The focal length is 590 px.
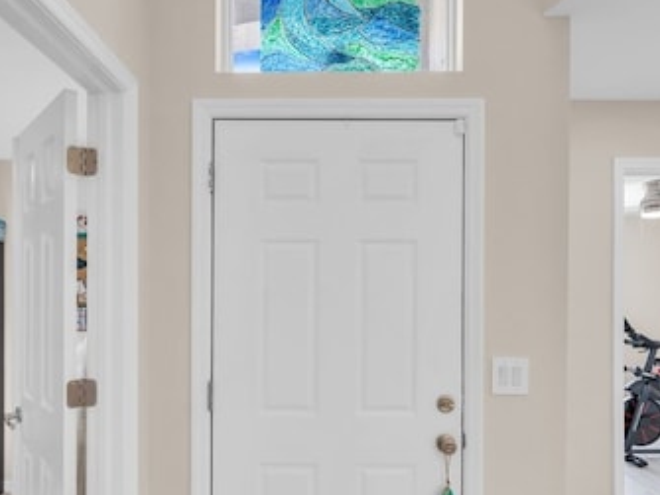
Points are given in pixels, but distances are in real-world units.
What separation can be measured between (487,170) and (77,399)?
60.9 inches

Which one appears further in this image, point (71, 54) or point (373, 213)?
point (373, 213)

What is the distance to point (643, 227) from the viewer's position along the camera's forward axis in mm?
7422

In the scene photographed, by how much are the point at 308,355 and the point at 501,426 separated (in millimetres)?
730

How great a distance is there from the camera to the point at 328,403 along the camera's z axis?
206cm

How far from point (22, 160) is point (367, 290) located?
138 centimetres

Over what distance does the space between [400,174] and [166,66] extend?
920 mm

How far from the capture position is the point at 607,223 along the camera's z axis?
120 inches

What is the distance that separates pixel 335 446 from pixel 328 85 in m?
1.28

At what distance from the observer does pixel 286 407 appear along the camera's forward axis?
206cm

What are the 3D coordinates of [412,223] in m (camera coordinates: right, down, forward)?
(0.29, -0.08, 2.09)

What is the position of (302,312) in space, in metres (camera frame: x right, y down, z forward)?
(-0.10, 0.24, 2.08)

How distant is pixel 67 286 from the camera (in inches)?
70.0

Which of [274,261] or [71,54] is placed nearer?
[71,54]

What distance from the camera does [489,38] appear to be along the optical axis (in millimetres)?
2118

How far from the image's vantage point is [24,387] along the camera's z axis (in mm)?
2117

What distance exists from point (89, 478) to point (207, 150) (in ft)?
3.76

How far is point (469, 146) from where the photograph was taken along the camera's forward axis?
2.09 metres

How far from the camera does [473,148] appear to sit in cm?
208

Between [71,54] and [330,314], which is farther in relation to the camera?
[330,314]

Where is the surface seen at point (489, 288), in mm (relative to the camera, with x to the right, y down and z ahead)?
(565, 150, 2056)
